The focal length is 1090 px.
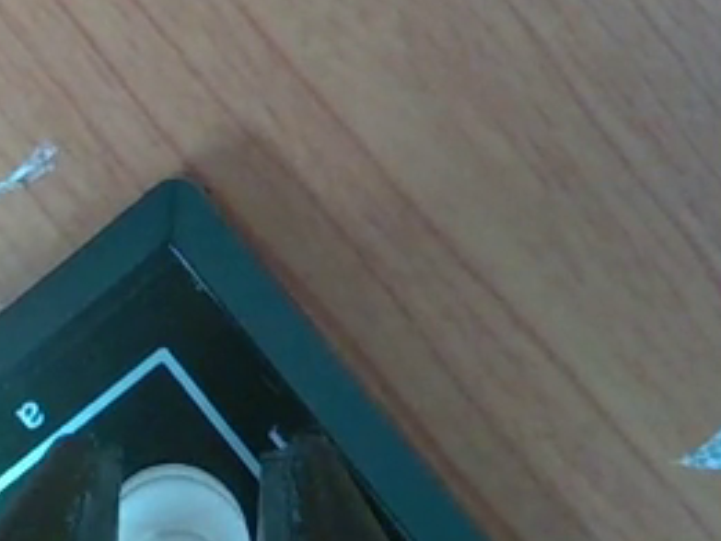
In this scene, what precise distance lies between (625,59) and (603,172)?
0.014 meters

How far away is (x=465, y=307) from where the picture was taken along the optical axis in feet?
0.456

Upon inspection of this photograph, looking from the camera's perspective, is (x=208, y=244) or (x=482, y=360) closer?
(x=208, y=244)

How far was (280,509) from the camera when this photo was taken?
0.079 metres

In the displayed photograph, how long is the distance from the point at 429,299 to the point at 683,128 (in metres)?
0.038

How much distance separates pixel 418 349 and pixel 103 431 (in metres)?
0.041

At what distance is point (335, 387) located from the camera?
0.122 meters

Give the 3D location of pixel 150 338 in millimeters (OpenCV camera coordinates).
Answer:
(-23, 7, 119)

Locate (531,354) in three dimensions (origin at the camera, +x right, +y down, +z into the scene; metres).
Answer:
(0.020, 0.010, 0.140)

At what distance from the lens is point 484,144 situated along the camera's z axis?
5.40 inches

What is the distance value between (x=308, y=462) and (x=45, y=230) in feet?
0.198

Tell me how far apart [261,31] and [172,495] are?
5.7cm

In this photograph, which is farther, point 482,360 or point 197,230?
point 482,360

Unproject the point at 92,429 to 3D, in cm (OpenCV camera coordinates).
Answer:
(-3.0, 1.7, 11.9)

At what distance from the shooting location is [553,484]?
142 mm

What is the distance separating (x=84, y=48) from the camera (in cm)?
13.1

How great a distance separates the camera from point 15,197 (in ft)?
0.433

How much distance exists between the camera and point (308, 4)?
13.3 cm

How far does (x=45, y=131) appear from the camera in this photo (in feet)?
0.432

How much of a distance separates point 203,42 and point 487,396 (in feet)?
0.183
